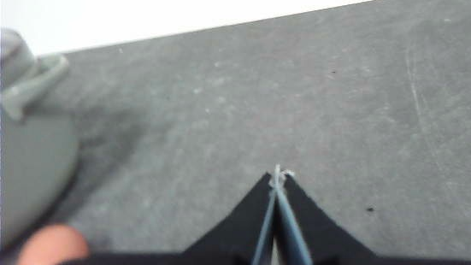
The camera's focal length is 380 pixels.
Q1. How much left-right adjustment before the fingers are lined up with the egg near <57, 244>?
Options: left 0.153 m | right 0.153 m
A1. left 0.153 m

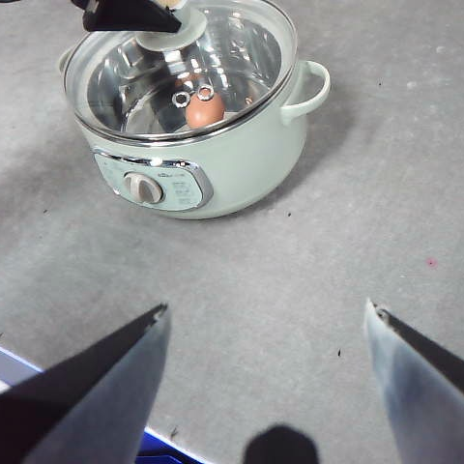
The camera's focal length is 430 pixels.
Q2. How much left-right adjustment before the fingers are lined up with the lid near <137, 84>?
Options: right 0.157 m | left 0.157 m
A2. left 0.157 m

